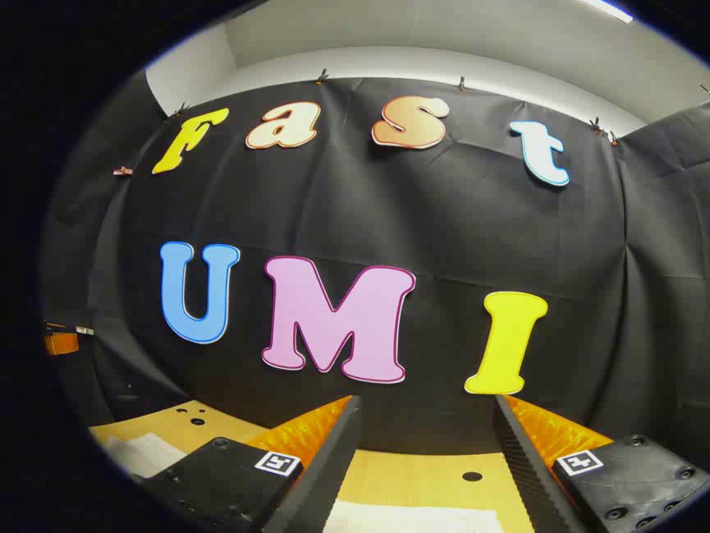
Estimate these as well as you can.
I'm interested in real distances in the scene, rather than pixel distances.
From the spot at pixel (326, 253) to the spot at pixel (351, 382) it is 36.6cm.
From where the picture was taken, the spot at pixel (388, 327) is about 58.4cm away.
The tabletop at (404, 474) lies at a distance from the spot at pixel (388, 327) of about 46.0cm.
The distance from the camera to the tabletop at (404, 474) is 46.9cm.
